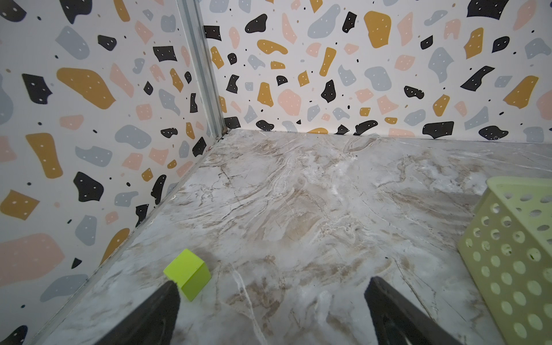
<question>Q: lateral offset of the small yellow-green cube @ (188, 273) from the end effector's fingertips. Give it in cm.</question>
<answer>8.0 cm to the left</answer>
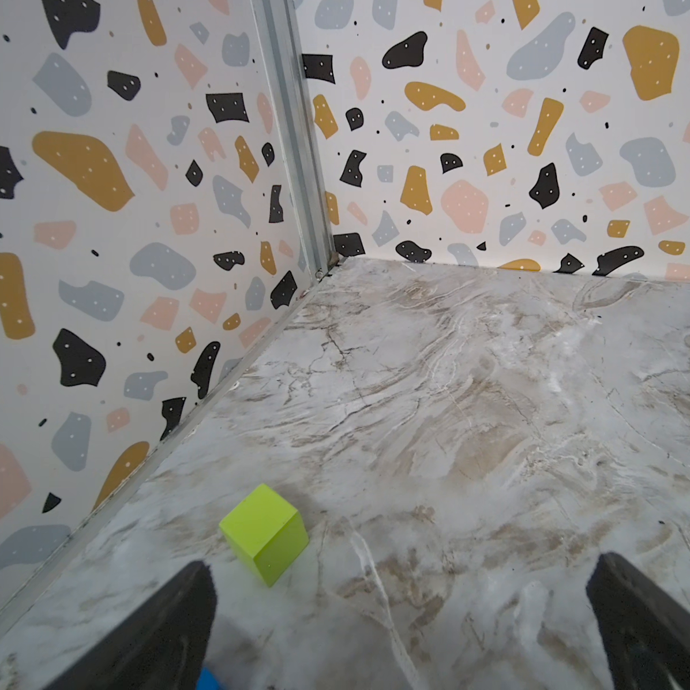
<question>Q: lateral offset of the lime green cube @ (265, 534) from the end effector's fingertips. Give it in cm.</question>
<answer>6.6 cm to the left</answer>
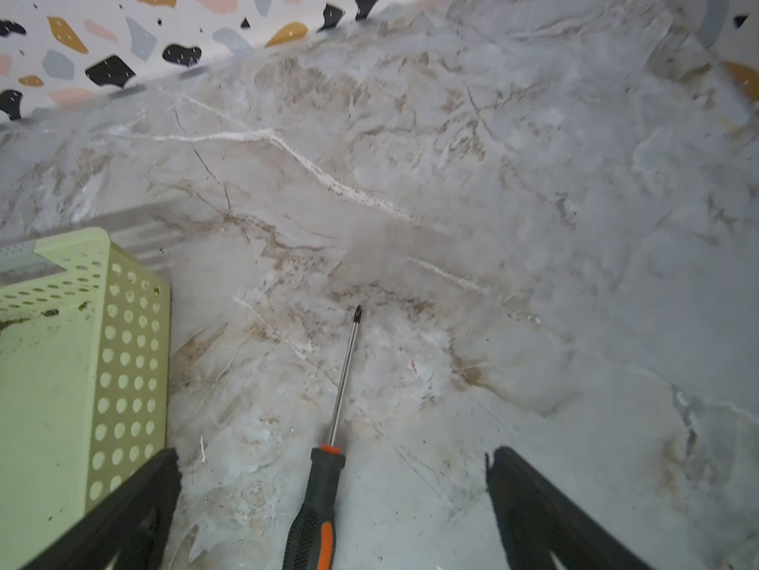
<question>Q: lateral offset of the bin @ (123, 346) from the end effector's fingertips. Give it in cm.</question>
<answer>14.7 cm to the left</answer>
